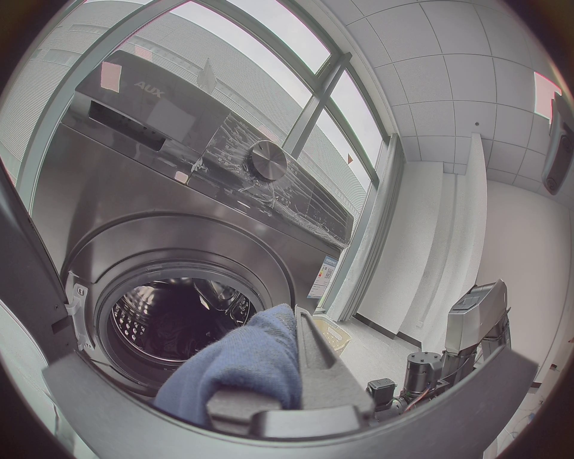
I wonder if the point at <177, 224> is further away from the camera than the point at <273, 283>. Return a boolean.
False
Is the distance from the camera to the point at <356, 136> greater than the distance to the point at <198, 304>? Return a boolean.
True
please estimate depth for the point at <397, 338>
163.3 cm
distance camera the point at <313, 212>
28.8 cm
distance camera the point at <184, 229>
17.8 cm
